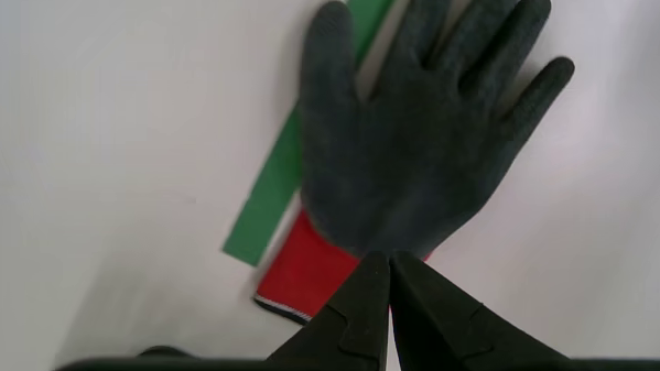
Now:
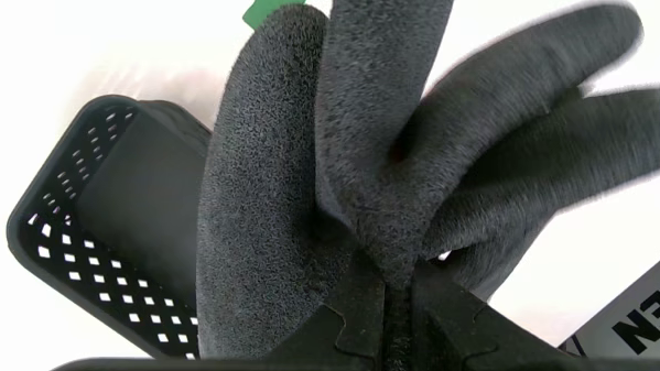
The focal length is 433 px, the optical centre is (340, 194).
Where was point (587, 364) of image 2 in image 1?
on the gripper
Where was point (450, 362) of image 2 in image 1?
on the gripper
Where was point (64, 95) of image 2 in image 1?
[51, 352]
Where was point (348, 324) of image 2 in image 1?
on the gripper
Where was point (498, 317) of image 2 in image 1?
on the gripper
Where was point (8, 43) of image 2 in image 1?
out of view
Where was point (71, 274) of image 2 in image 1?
out of view
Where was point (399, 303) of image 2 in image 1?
on the gripper
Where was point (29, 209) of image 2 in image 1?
out of view
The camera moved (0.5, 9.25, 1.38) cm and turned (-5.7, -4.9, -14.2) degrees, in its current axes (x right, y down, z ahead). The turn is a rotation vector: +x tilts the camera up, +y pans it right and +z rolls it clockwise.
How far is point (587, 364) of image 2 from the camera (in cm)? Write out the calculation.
In image 1: it moves with the camera, so can't triangulate
Depth by eye ≈ 3.5 cm
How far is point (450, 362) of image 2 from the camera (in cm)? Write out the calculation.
In image 1: it moves with the camera, so can't triangulate
Depth by eye ≈ 6.2 cm
